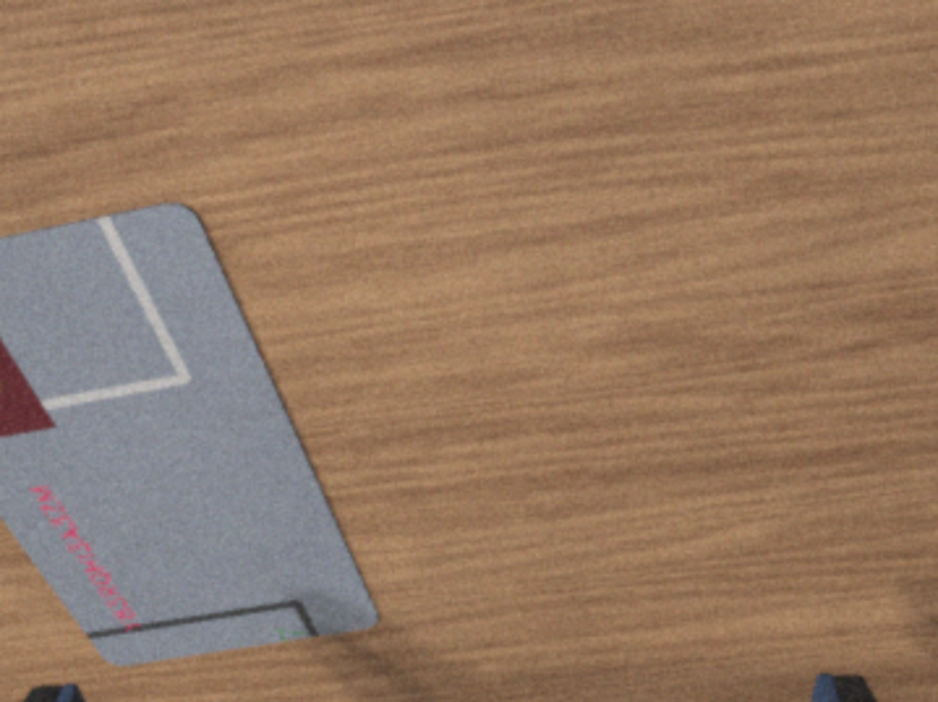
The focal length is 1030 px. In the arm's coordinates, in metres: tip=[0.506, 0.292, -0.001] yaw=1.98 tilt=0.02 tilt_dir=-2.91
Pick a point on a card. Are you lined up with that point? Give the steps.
Card: at (121, 429)
Where the gripper would land: (462, 509)
Offset right in the image ≈ -0.052 m
Offset up in the image ≈ 0.018 m
Image right, in the arm's axes = (cos(yaw), sin(yaw)) = (cos(1.98), sin(1.98)) = (-0.398, 0.917)
Image up, in the arm's axes = (-sin(yaw), cos(yaw)) = (-0.917, -0.398)
Move = offset right × image right + offset up × image up = -0.052 × (-0.398, 0.917) + 0.018 × (-0.917, -0.398) = (0.004, -0.055) m
Goal = tip + move = (0.506, 0.292) + (0.004, -0.055) = (0.510, 0.237) m
Distance to move = √(0.004² + (-0.055)²) = 0.055 m
Lined up (within 0.02 m)? 0.055 ≥ 0.02, so no
